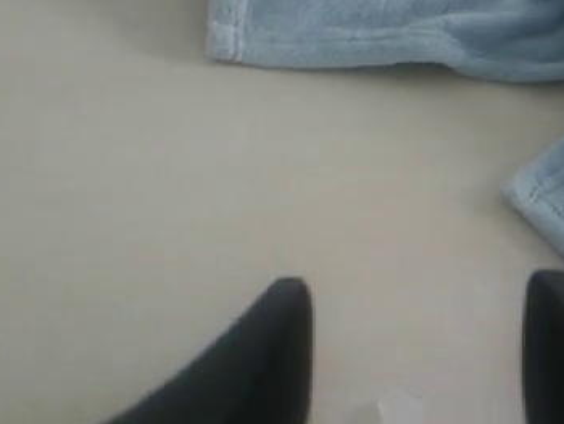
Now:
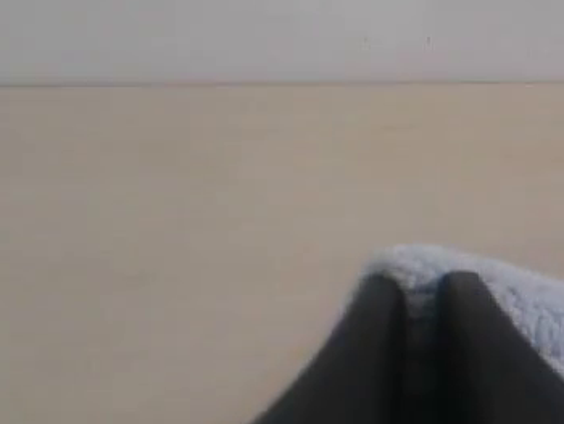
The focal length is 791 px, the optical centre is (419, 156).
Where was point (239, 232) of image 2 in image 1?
out of view
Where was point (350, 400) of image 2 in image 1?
on the gripper
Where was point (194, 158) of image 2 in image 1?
out of view
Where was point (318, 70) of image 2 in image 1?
out of view
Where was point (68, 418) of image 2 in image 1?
out of view
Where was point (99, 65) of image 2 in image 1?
out of view
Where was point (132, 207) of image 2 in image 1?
out of view
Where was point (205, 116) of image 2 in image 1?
out of view
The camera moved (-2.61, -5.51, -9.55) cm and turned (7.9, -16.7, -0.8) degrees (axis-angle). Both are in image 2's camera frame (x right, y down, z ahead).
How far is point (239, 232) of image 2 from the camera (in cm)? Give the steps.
Same point in image 1: out of view, so can't triangulate
Depth by eye ≈ 55.5 cm
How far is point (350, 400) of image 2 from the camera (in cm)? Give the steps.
Same point in image 1: it moves with the camera, so can't triangulate
Depth by eye ≈ 7.9 cm
